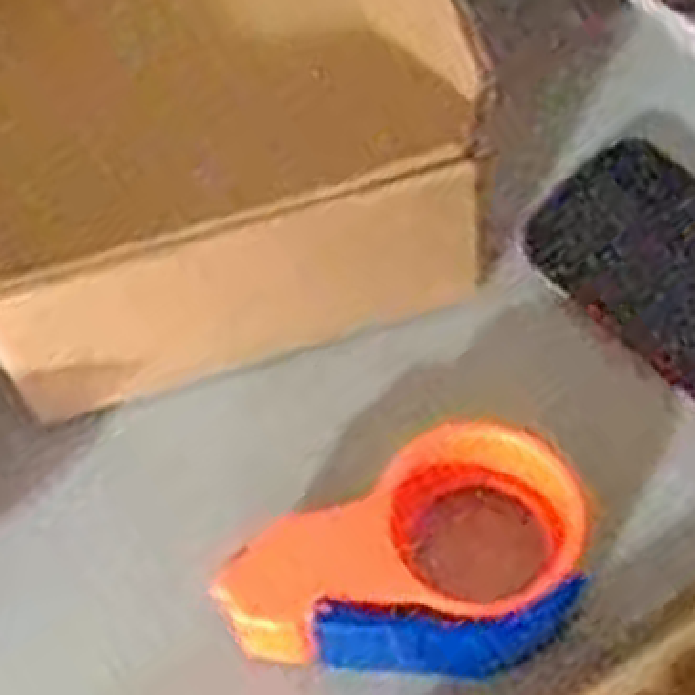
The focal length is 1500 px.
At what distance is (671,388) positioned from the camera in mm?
643

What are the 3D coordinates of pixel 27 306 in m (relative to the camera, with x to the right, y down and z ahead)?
(-0.132, -0.017, 0.626)

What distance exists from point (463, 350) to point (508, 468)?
0.310 ft

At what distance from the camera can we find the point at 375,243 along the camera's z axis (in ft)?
2.14

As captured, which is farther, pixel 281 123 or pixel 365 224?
pixel 281 123

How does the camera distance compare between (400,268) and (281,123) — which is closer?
(400,268)

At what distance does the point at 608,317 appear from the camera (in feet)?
2.13

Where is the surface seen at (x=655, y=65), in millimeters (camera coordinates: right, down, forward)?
(144, -132, 690)

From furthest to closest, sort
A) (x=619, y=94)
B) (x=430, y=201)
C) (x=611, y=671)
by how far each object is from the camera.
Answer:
1. (x=619, y=94)
2. (x=430, y=201)
3. (x=611, y=671)

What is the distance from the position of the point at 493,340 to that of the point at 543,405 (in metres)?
0.04

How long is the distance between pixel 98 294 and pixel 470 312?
16.2 centimetres

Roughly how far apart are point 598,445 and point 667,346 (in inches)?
2.10

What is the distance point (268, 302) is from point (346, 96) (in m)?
0.14

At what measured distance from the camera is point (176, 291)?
2.111 feet

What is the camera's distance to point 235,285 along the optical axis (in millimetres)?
652

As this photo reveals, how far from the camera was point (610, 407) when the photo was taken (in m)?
0.65

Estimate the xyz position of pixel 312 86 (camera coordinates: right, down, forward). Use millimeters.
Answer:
(-18, -130, 741)

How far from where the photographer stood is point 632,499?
25.62 inches

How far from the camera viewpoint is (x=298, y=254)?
0.65 m

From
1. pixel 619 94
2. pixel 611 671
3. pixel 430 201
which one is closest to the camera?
pixel 611 671

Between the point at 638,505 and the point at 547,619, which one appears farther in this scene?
the point at 638,505

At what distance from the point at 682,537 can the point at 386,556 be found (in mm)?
147

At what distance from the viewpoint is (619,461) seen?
0.65 metres
